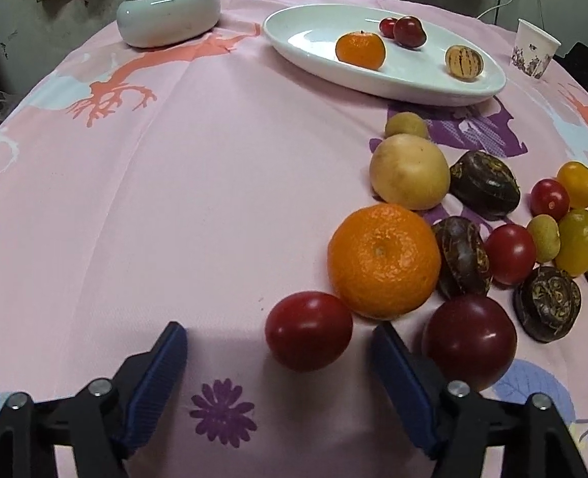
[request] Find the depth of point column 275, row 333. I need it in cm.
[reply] 10.4 centimetres
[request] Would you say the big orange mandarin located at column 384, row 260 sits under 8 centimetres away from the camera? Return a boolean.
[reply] false
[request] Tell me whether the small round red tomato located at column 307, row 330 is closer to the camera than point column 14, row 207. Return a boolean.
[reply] true
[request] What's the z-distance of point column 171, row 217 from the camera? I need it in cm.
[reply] 15.4 centimetres
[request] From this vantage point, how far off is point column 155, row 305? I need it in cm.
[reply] 12.7 centimetres
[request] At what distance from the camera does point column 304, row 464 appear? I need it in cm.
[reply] 9.4 centimetres
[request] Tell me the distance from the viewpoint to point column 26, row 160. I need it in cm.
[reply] 17.8 centimetres
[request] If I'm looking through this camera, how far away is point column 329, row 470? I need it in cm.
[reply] 9.2 centimetres
